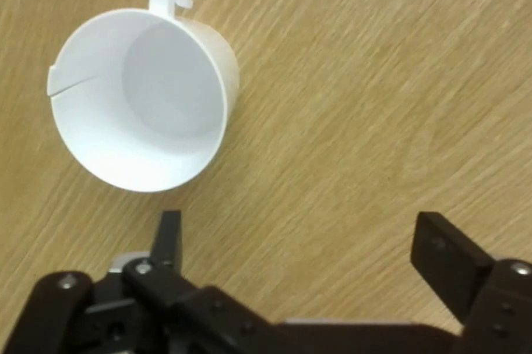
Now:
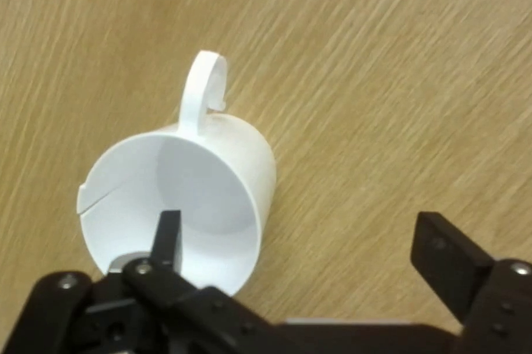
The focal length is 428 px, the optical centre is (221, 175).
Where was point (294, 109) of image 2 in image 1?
[258, 15]
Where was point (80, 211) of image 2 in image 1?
[50, 93]
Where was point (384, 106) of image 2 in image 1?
[342, 13]
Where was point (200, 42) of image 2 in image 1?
out of view
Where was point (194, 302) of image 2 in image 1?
on the gripper
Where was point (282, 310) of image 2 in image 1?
[242, 216]
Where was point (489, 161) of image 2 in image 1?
[432, 67]
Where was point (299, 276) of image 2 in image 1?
[259, 181]
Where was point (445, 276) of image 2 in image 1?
on the gripper
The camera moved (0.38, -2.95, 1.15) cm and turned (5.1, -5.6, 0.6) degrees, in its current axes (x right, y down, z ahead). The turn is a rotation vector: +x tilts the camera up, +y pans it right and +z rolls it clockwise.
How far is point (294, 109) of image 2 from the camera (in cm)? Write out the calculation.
In image 1: (258, 15)
Lens distortion: small
Corrected for the turn = (258, 15) rotated by (-5.1, 5.6, -0.6) degrees = (298, 55)
Disparity in y = 55 - 109 = -54 px
Pixels from centre = 55 - 175 = -120 px
Depth = (focal length × move down - pixels from centre × move ahead) / disparity = (428 × (-2.95) - (-120) × 1.15) / (-54) = (-1262.6 - (-138)) / (-54) = -1124.6 / (-54) = 20.8 cm
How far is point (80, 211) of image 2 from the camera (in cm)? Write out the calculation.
In image 1: (50, 93)
Lens distortion: small
Corrected for the turn = (50, 93) rotated by (-5.1, 5.6, -0.6) degrees = (98, 135)
Disparity in y = 135 - 211 = -76 px
Pixels from centre = 135 - 175 = -40 px
Depth = (focal length × move down - pixels from centre × move ahead) / disparity = (428 × (-2.95) - (-40) × 1.15) / (-76) = (-1262.6 - (-46)) / (-76) = -1216.6 / (-76) = 16.0 cm
